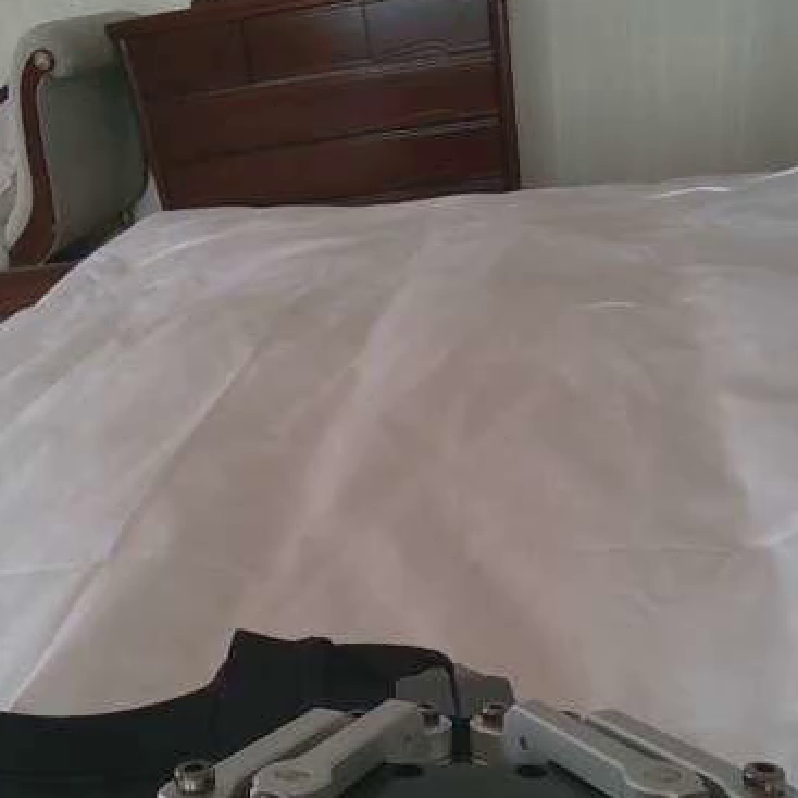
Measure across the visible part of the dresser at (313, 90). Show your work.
Real size ≈ 111.8 cm
Edges: (137, 105), (510, 75)
Size in pixels = √((510 - 137)² + (105 - 75)²) = 374 px
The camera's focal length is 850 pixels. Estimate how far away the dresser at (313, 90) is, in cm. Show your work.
Distance from the camera = focal length × real size / size in pixels = 850 × 111.8 / 374 = 254.1 cm
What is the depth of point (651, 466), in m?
0.529
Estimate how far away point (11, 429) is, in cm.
72.4
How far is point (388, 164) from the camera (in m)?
2.567
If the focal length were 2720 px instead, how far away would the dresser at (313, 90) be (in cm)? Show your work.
Distance from the camera = focal length × real size / size in pixels = 2720 × 111.8 / 374 = 813.1 cm
